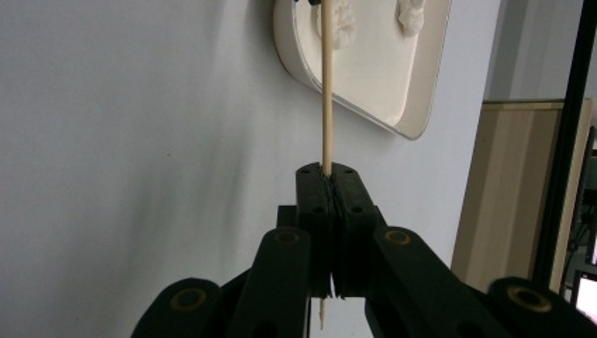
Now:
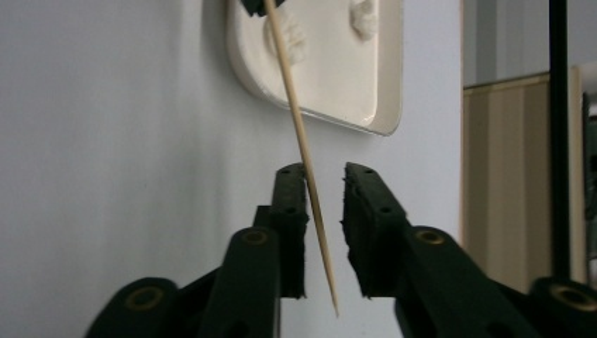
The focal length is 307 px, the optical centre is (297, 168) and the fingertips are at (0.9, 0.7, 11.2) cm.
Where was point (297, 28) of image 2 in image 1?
[347, 11]
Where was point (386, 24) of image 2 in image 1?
[429, 23]
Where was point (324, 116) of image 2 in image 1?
[356, 108]
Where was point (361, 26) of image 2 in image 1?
[406, 20]
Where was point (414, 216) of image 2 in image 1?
[414, 224]
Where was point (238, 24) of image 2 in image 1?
out of view
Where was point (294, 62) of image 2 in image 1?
[339, 47]
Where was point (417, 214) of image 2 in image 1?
[419, 224]
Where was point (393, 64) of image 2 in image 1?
[429, 66]
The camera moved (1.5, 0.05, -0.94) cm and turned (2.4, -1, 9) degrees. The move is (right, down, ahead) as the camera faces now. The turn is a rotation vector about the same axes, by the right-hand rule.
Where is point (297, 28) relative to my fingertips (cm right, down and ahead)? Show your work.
Same point in image 1: (347, 11)
Lens distortion: small
Without the rotation = (347, 11) rotated by (-2.4, 1, -9) degrees = (328, 20)
Disparity in x = 328 - 297 = 31 px
Pixels from centre = 328 - 297 = 31 px
Depth = (focal length · move right - pixels from centre · move ahead) / disparity = (307 · 1.5 - 31 · (-0.94)) / 31 = (460.5 - (-29.14)) / 31 = 489.64 / 31 = 15.8 cm
Right of the camera = (x - centre x) · depth / focal length = (297 - 297) · 15.8 / 307 = 0.0 cm
Down from the camera = (y - centre y) · depth / focal length = (28 - 168) · 15.8 / 307 = -7.2 cm
Offset = (right, down, depth) - fingertips = (0.0, -7.2, 15.8) - (0.9, 0.7, 11.2) = (-0.9, -7.9, 4.6) cm
Between the fingers? no
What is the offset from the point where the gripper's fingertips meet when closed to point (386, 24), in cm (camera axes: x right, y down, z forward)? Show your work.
Same point in image 1: (429, 23)
Lens distortion: small
Without the rotation = (429, 23) rotated by (-2.4, 1, -9) degrees = (410, 19)
Disparity in x = 410 - 386 = 24 px
Pixels from centre = 410 - 297 = 113 px
Depth = (focal length · move right - pixels from centre · move ahead) / disparity = (307 · 1.5 - 113 · (-0.94)) / 24 = (460.5 - (-106.22)) / 24 = 566.72 / 24 = 23.6 cm
Right of the camera = (x - centre x) · depth / focal length = (386 - 297) · 23.6 / 307 = 6.8 cm
Down from the camera = (y - centre y) · depth / focal length = (24 - 168) · 23.6 / 307 = -11.1 cm
Offset = (right, down, depth) - fingertips = (6.8, -11.1, 23.6) - (0.9, 0.7, 11.2) = (5.9, -11.8, 12.4) cm
Between the fingers? no
